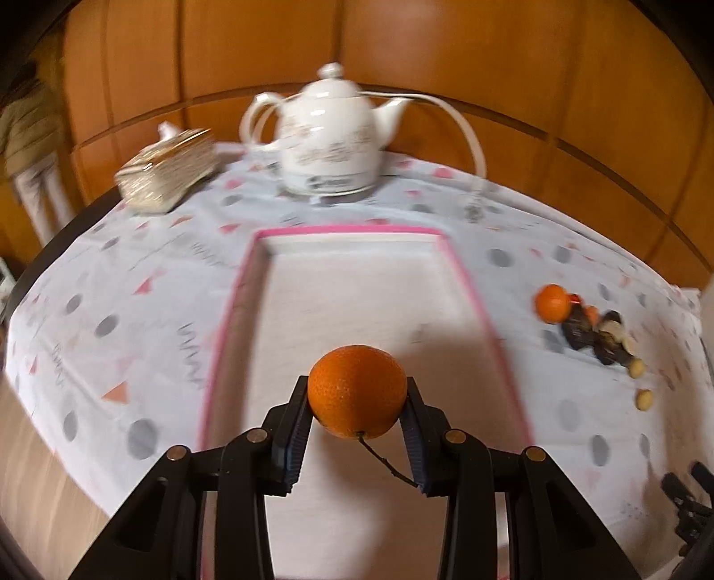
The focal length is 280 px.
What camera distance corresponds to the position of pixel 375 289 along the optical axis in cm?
24.0

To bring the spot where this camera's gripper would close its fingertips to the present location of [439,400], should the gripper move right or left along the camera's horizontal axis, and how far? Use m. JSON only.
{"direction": "right", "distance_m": 0.058}

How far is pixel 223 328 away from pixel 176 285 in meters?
0.114

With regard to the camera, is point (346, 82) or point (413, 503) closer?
point (413, 503)

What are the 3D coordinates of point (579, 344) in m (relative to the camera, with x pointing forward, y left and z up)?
(0.204, -0.223, -0.033)

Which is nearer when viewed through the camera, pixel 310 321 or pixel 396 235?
pixel 310 321

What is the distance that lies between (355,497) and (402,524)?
0.033 metres

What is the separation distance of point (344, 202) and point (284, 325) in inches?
8.27

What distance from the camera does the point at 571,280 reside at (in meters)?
0.291

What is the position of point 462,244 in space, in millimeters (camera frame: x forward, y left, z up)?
(297, -126, 78)

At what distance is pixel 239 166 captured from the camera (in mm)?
437

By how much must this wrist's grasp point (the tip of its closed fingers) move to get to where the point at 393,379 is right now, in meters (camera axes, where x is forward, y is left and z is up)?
(-0.035, -0.014, 0.010)

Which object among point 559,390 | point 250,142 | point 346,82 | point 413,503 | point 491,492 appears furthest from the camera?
point 250,142

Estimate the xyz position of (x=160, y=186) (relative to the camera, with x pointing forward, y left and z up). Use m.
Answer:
(0.307, 0.293, 0.189)

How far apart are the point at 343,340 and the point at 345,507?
0.118 meters

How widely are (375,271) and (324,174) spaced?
6.27 inches

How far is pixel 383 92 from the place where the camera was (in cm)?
34.6

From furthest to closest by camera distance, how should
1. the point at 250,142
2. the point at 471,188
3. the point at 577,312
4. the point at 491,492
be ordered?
the point at 471,188, the point at 250,142, the point at 577,312, the point at 491,492

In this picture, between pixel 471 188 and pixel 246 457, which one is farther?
pixel 471 188

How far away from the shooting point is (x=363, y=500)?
0.424ft

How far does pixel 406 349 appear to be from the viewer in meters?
0.201

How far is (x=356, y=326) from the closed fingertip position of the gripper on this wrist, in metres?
0.085

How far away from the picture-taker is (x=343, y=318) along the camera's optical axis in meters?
0.217

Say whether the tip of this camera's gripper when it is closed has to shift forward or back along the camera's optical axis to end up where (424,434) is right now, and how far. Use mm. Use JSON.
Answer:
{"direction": "back", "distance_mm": 55}

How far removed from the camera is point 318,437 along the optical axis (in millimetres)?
154

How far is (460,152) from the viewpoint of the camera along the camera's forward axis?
0.386 m

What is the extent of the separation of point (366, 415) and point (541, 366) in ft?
0.629
